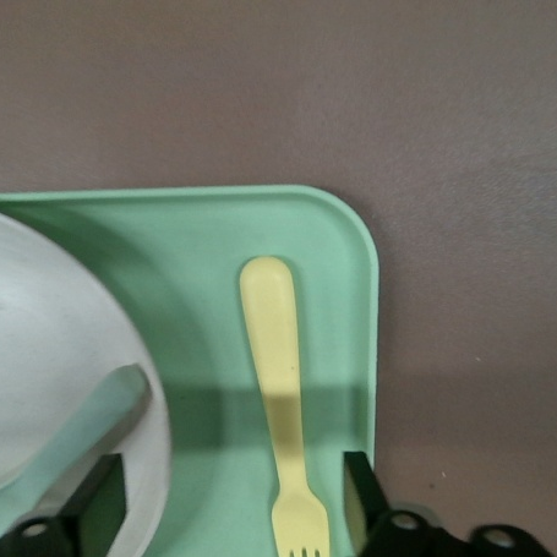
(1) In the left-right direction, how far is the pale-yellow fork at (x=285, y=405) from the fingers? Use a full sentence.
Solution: Taken left-right from the claw, the pale-yellow fork at (x=285, y=405) is located 0.8in right.
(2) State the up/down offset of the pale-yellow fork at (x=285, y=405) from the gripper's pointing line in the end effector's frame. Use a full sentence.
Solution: The up/down move of the end effector in its own frame that lines it up with the pale-yellow fork at (x=285, y=405) is 0.3in up.
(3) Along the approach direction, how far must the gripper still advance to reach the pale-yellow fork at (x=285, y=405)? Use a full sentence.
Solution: The remaining forward travel before the fingers are even with the pale-yellow fork at (x=285, y=405) is 1.7in.
